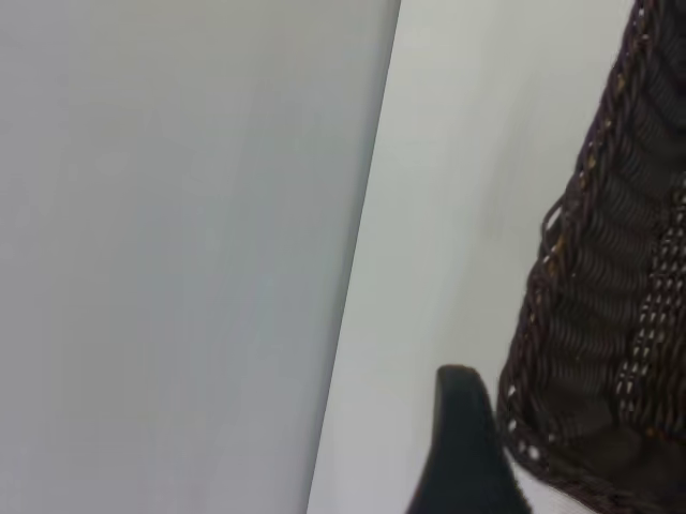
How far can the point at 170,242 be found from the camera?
1.918 feet

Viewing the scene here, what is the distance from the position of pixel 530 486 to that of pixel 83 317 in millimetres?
393

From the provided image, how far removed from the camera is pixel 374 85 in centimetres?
69.5

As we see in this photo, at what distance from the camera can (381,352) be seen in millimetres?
638

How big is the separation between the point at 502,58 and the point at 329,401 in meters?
0.374

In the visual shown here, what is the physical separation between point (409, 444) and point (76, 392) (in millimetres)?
295

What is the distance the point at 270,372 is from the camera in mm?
685

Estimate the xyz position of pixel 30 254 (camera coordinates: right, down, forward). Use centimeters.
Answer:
(-24.7, -0.8, 51.2)

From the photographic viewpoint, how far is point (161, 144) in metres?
0.561

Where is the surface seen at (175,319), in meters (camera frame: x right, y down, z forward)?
(-0.160, 0.050, 0.602)

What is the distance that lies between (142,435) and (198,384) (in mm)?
67

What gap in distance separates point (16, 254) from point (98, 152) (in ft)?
0.329

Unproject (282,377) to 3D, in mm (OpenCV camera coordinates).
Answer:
(-72, 120, 696)

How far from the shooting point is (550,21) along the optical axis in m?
0.565

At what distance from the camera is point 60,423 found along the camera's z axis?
555 mm

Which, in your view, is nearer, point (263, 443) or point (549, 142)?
point (549, 142)

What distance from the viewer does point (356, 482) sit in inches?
25.29

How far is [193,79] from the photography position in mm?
569

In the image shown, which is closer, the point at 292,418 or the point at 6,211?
the point at 6,211

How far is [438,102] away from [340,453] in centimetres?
36.0
